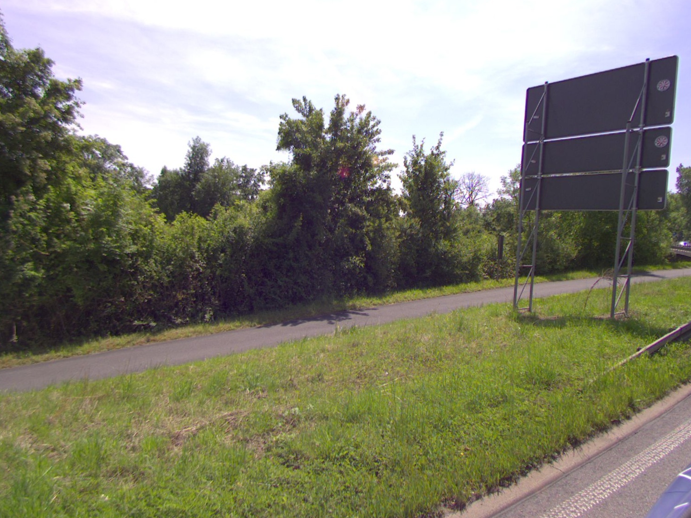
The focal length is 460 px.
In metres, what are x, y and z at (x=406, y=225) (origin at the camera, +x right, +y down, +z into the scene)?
(2.27, -1.22, 17.18)

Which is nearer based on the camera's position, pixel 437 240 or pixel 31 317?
pixel 31 317

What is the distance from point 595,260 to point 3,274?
92.2 ft

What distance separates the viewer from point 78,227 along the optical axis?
36.9 feet

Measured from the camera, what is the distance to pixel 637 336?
7.45 m

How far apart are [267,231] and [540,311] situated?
7.60 metres

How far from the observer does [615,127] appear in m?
9.68

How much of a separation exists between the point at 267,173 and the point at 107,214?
4581mm

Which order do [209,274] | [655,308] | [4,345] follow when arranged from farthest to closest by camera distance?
1. [209,274]
2. [655,308]
3. [4,345]

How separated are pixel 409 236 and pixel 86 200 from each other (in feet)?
35.3

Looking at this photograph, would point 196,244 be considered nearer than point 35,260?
No

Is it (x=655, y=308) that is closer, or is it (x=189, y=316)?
(x=655, y=308)

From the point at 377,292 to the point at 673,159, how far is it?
893cm

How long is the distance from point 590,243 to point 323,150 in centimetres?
1795

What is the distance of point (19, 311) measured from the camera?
972 centimetres

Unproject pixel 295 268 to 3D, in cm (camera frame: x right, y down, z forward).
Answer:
(-150, 27, 1358)

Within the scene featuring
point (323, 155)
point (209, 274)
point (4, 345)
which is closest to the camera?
point (4, 345)

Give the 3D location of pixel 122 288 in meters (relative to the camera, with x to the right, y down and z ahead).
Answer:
(-5.51, 0.70, 11.13)

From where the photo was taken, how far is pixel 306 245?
13947mm

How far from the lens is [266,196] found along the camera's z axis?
48.4 feet

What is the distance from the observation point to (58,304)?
34.4 ft

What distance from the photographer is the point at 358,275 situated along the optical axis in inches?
601

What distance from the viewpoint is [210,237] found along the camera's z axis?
13.1 m
